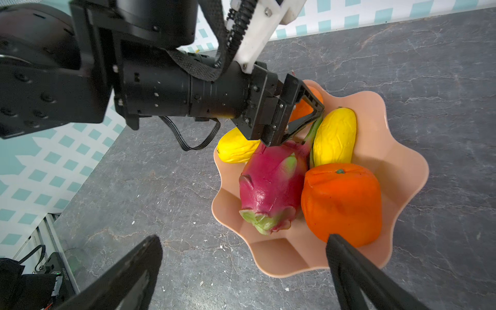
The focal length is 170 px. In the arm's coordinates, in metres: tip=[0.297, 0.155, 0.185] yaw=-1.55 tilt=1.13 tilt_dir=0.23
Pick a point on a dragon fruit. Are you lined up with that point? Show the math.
Dragon fruit: pixel (272, 175)
Where the gripper would land if lowered straight down: (287, 262)
Gap right in the image ≈ 0.004 m
Gap up in the image ≈ 0.076 m
Image right, in the arm's axes = (cos(yaw), sin(yaw)) = (cos(-1.55), sin(-1.55)) = (0.021, -1.000)
Image up, in the arm's axes = (-sin(yaw), cos(yaw)) = (1.000, 0.021)
Move = gap right * image right + gap up * image up = 0.004 * (0.021, -1.000) + 0.076 * (1.000, 0.021) = (0.076, -0.002) m
Target = tip + move = (0.297, 0.155) + (0.076, -0.002) = (0.373, 0.153) m
Distance to move = sqrt(0.076^2 + (-0.002)^2) = 0.076 m
Lined up (within 0.02 m)? 0.076 >= 0.02, so no
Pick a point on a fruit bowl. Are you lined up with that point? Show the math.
Fruit bowl: pixel (288, 252)
Where the gripper would land if lowered straight down: (287, 262)
Gap right in the image ≈ 0.000 m
Gap up in the image ≈ 0.009 m
Image right, in the arm's axes = (cos(yaw), sin(yaw)) = (cos(-1.55), sin(-1.55)) = (0.021, -1.000)
Image up, in the arm's axes = (-sin(yaw), cos(yaw)) = (1.000, 0.021)
Move = gap right * image right + gap up * image up = 0.000 * (0.021, -1.000) + 0.009 * (1.000, 0.021) = (0.009, 0.000) m
Target = tip + move = (0.297, 0.155) + (0.009, 0.000) = (0.306, 0.155) m
Distance to move = sqrt(0.009^2 + 0.000^2) = 0.009 m
Lined up (within 0.02 m)? 0.009 < 0.02, so yes
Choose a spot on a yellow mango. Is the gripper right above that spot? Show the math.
Yellow mango: pixel (336, 132)
Where the gripper would land if lowered straight down: (287, 262)
Gap right in the image ≈ 0.085 m
Gap up in the image ≈ 0.127 m
Image right, in the arm's axes = (cos(yaw), sin(yaw)) = (cos(-1.55), sin(-1.55)) = (0.021, -1.000)
Image up, in the arm's axes = (-sin(yaw), cos(yaw)) = (1.000, 0.021)
Move = gap right * image right + gap up * image up = 0.085 * (0.021, -1.000) + 0.127 * (1.000, 0.021) = (0.129, -0.082) m
Target = tip + move = (0.297, 0.155) + (0.129, -0.082) = (0.426, 0.073) m
Distance to move = sqrt(0.129^2 + (-0.082)^2) = 0.153 m
Lined up (within 0.02 m)? 0.153 >= 0.02, so no
